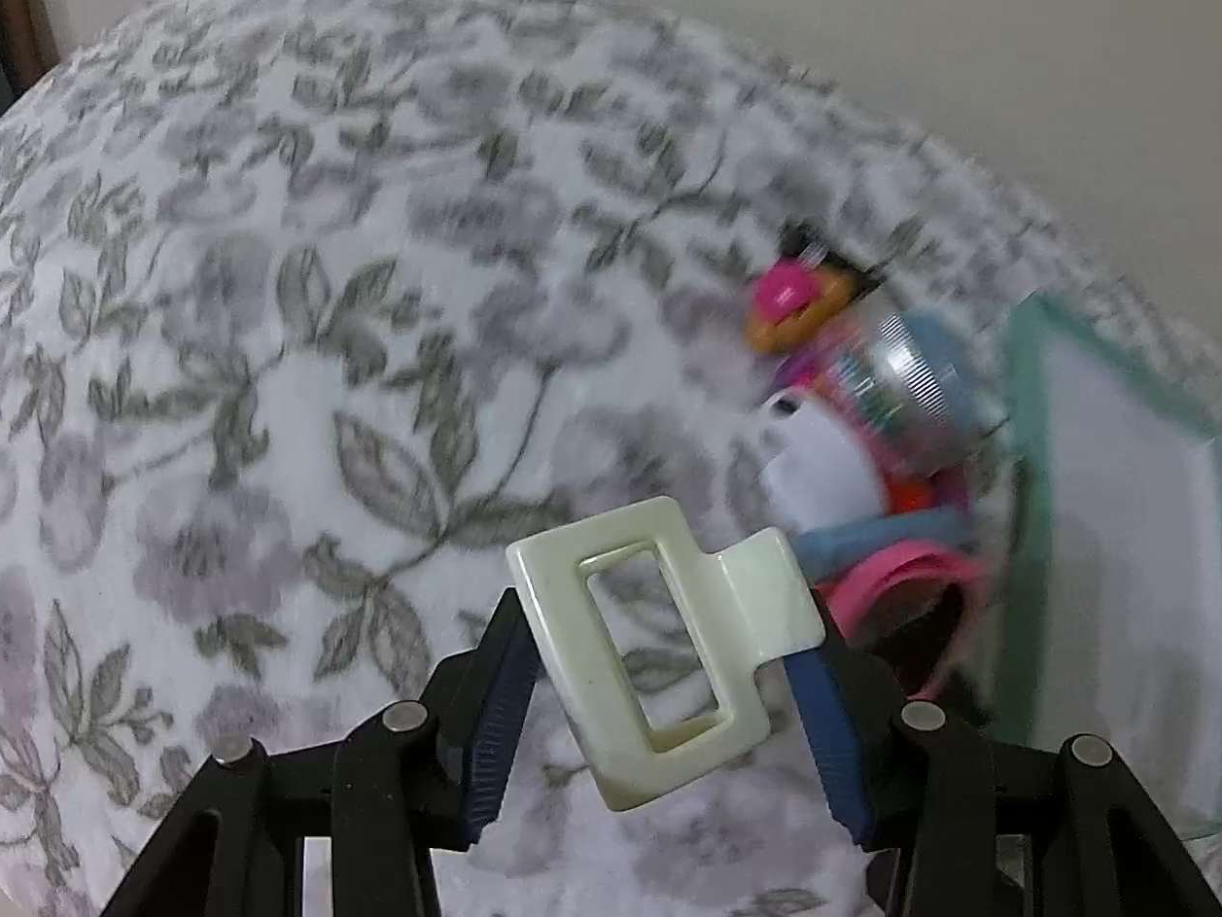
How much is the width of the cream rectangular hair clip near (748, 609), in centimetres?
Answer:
4.7 centimetres.
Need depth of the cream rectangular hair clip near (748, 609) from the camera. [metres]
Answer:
0.108 metres.
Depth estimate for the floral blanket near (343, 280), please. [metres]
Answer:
0.228 metres.
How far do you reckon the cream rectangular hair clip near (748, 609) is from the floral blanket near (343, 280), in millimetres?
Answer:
220 millimetres.
